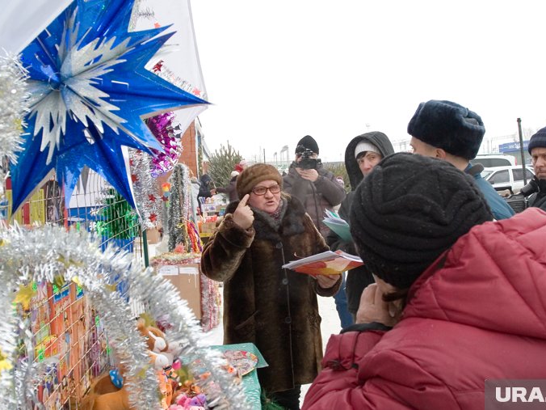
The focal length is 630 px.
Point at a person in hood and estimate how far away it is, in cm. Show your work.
Pixel: (357, 170)
Edge pixels: (344, 327), (367, 133)
Apparent size = √((367 − 344)² + (327 − 133)²) = 195 px
True size ≈ 107.8 cm
Depth = focal length × true size ÷ apparent size = 630 × 107.8 ÷ 195 = 348.3 cm
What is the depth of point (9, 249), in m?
1.492
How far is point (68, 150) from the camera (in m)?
1.932
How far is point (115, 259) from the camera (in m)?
1.521
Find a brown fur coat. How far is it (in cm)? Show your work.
Pixel: (270, 293)
Edge pixels: (237, 203), (291, 387)
Apparent size = √((291 − 237)² + (387 − 203)²) = 192 px
True size ≈ 101.3 cm
Depth = focal length × true size ÷ apparent size = 630 × 101.3 ÷ 192 = 332.4 cm
